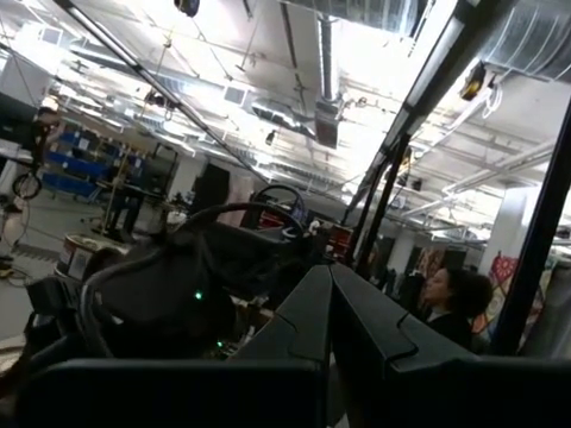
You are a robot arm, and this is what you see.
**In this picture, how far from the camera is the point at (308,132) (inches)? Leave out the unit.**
207.0

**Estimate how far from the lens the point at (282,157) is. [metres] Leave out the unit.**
5.430

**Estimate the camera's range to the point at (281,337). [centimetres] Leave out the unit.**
6.4

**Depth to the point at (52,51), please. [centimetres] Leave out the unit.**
475.2

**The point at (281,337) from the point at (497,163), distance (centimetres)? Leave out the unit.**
513.1

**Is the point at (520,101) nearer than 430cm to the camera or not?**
Yes

